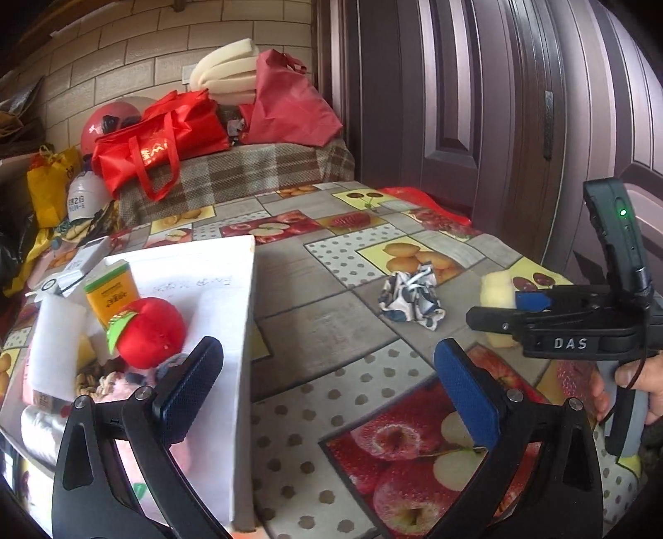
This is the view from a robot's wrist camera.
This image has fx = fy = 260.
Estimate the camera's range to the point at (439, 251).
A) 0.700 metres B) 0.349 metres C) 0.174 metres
B
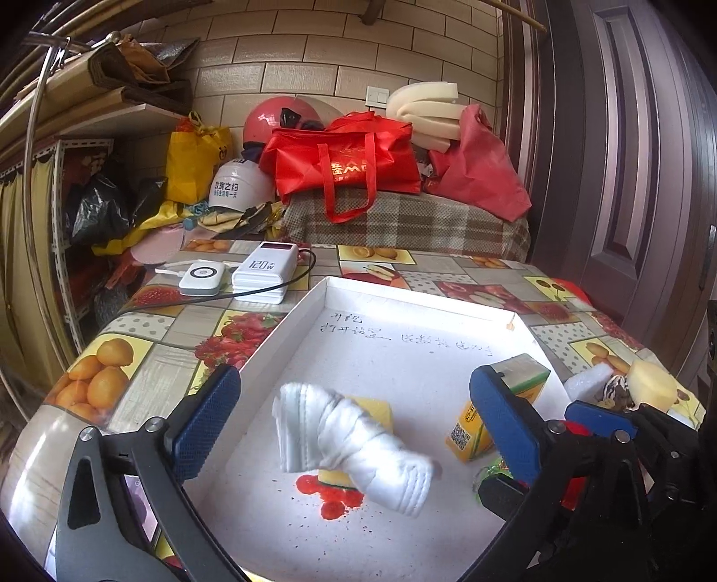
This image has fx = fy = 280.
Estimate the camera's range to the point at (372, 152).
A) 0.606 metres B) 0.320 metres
A
